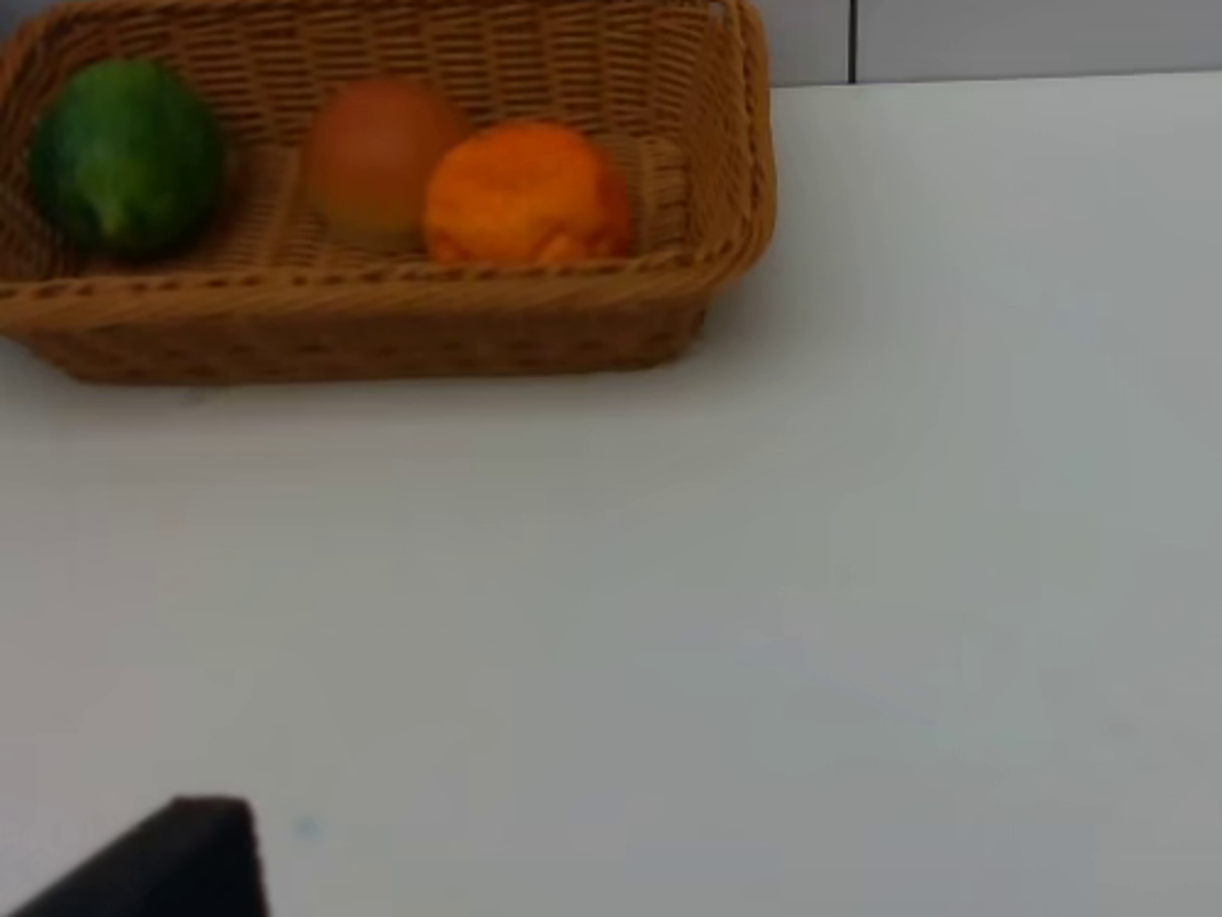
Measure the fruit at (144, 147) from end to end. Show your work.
Actual size ~ 7.1 cm
Opposite edges: (60, 231), (197, 95)
Size in the image = sqrt((197 - 60)**2 + (231 - 95)**2) = 193 px
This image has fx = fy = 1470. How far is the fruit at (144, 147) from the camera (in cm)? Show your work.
Depth = focal length * actual size / size in the image = 1470 * 7.1 / 193 = 54.1 cm
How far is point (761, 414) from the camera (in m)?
0.530
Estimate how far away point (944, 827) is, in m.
0.415
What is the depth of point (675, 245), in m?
0.585
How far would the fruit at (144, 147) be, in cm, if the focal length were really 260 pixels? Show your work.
Depth = focal length * actual size / size in the image = 260 * 7.1 / 193 = 9.6 cm
